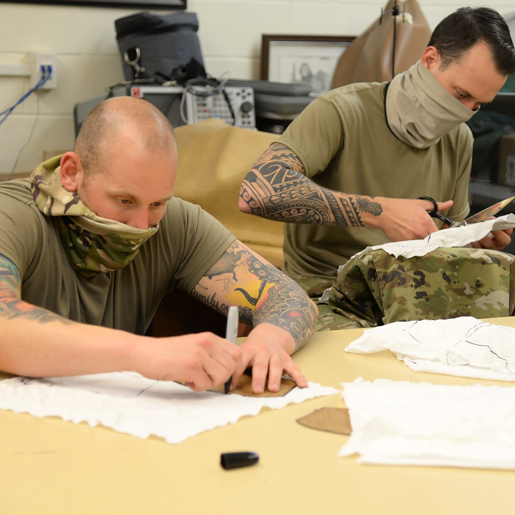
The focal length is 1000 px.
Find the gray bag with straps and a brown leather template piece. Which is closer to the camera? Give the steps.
Gray bag with straps: pixel (157, 43), depth ≈ 284.9 cm
Brown leather template piece: pixel (248, 387), depth ≈ 150.1 cm
Comparison: 150.1 < 284.9
Closer to the camera: brown leather template piece
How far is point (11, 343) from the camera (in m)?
1.454
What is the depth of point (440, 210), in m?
2.095
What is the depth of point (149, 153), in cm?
160.6
